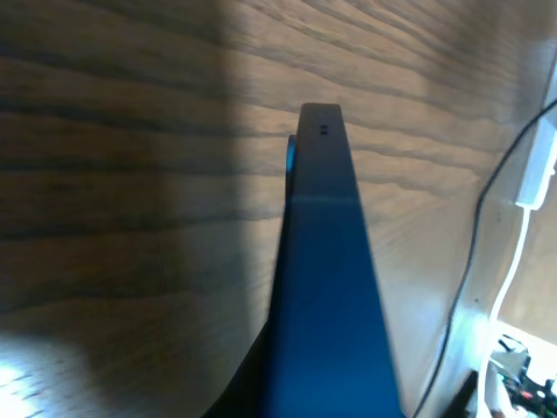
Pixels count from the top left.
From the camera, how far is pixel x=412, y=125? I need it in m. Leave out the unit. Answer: 0.186
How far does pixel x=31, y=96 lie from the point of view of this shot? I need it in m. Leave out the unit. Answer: 0.070
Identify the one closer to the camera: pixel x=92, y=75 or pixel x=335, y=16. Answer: pixel x=92, y=75
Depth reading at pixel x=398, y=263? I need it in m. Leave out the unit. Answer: 0.225
